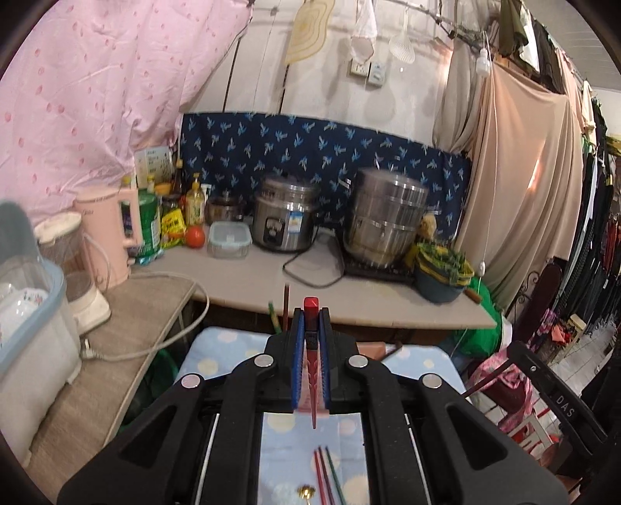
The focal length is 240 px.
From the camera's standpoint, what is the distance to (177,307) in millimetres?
483

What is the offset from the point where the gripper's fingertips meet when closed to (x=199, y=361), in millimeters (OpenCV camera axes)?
(-245, 205, 311)

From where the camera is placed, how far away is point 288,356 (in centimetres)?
8.4

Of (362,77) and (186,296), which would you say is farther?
(362,77)

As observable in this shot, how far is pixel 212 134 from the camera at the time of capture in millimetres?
940

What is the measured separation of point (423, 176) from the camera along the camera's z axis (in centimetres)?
103.6

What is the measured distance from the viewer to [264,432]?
328 mm

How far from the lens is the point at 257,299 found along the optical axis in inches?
24.53

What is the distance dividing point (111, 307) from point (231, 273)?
0.383m

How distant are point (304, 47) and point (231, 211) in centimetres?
75.0

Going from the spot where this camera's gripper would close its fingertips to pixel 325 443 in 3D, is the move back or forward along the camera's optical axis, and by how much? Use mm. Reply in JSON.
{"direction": "forward", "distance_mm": 193}

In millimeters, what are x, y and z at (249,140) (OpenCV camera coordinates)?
(-277, -498, 958)

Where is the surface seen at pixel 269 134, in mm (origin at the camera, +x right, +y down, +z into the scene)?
(-184, -512, 949)

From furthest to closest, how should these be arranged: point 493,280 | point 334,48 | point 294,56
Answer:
point 493,280
point 334,48
point 294,56

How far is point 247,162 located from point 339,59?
0.695 m

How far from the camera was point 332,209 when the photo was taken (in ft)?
3.711

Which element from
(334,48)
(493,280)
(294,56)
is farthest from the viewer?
(493,280)

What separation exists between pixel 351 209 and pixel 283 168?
0.398 m

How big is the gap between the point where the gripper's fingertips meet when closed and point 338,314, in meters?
0.524

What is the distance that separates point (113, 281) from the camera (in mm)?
462

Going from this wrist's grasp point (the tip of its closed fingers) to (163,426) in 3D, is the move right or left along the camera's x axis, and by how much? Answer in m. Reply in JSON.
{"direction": "left", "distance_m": 0.042}

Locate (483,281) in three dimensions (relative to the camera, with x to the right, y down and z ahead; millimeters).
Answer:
(1043, 182, 1168)

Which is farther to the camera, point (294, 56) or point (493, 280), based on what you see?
point (493, 280)

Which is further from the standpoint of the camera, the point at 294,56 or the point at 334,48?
the point at 334,48

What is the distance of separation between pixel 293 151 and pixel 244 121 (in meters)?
0.268

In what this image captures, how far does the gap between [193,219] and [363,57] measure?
966 mm

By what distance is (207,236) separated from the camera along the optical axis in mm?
872
